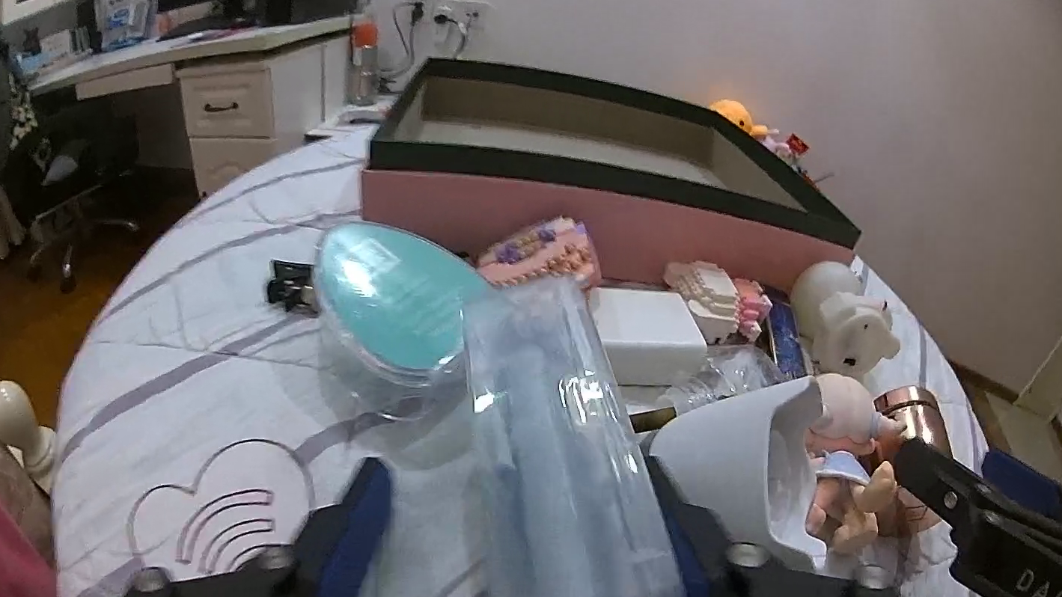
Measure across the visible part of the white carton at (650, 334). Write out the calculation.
Actual size ≈ 4.3 cm
Endpoints: (634, 289), (668, 385)
Apparent size = √((668 - 634)² + (385 - 289)²) = 102 px
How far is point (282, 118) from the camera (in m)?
0.92
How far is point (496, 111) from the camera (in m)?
0.38
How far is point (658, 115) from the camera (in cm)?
38.0
